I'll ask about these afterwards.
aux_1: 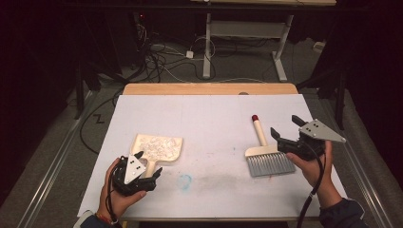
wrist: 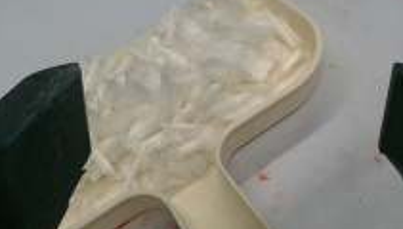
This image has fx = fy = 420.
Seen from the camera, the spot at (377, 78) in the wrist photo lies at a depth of 18.3 centimetres.
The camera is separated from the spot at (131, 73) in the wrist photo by 19.7 centimetres.
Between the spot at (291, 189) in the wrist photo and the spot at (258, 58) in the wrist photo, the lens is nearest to the spot at (291, 189) in the wrist photo.
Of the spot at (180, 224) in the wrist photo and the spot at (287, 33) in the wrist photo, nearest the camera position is the spot at (180, 224) in the wrist photo.
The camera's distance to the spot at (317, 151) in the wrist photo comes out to 17.0 centimetres.
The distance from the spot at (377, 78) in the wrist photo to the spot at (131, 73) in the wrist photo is 11.3 centimetres.
